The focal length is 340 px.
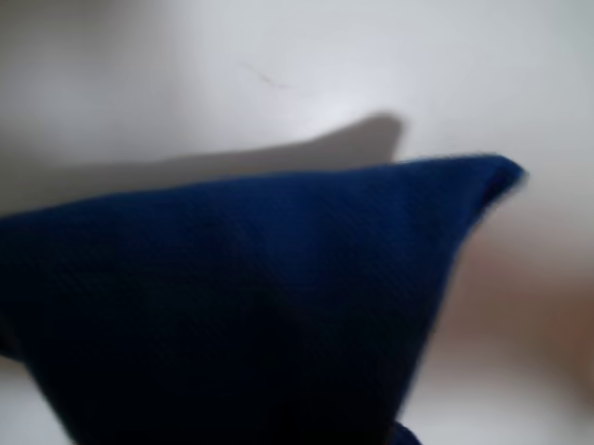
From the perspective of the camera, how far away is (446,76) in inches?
3.42

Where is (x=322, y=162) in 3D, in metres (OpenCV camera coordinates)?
(0.006, -0.015, 0.087)

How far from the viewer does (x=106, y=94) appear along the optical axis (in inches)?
2.60

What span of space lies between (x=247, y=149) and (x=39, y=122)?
0.041 metres

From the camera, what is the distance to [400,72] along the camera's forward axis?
82mm

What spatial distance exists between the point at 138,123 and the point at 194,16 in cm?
2.4

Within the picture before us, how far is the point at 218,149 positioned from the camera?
0.078 m

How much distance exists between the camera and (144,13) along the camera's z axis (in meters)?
0.062

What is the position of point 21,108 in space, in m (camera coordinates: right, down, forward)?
(-0.051, -0.021, 0.063)

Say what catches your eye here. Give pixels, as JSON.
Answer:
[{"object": "bag", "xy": [246, 302]}]

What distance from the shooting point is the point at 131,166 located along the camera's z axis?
7.5cm

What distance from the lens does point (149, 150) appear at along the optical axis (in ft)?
0.243

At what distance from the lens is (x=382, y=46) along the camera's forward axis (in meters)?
0.078

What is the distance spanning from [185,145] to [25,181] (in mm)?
33

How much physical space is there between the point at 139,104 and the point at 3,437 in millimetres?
107
